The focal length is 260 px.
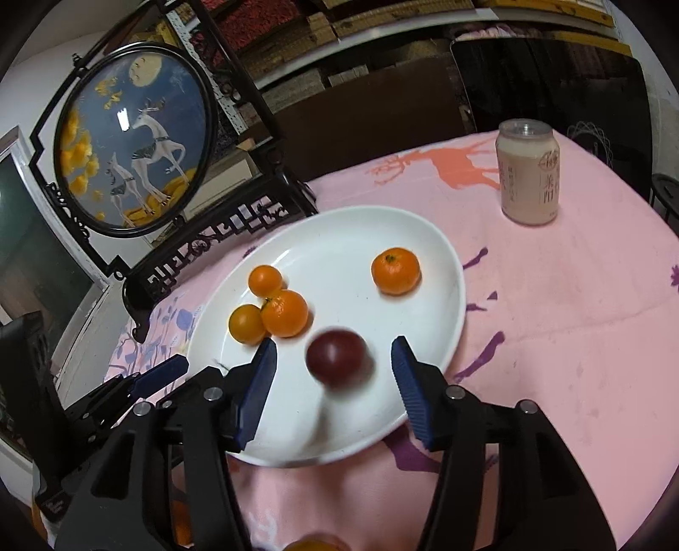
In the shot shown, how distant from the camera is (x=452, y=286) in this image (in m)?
0.162

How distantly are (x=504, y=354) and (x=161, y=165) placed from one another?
447 millimetres

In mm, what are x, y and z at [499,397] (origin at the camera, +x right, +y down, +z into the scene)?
(99, 73, 123)

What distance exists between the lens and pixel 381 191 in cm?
34.9

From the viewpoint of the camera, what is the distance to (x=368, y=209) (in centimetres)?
26.4

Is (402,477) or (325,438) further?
(325,438)

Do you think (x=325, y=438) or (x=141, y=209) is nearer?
(x=325, y=438)

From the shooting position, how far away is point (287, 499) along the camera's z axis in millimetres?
126

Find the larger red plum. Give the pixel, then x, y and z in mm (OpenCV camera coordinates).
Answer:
(338, 358), at (1, 49, 150)

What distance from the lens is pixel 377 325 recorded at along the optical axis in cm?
19.7

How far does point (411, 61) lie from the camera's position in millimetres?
649

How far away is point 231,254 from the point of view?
1.337 feet

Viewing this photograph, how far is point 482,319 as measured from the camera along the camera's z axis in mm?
163

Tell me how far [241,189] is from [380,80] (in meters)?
0.752

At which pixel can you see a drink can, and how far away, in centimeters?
(528, 170), 16.1 centimeters

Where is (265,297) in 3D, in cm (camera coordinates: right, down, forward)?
(-7.3, 2.1, 26.1)

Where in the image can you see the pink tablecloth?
(573, 318)

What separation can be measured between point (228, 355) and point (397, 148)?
0.937 m

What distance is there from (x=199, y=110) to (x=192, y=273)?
28.5cm

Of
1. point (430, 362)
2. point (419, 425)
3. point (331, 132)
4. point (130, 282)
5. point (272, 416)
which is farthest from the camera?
point (331, 132)
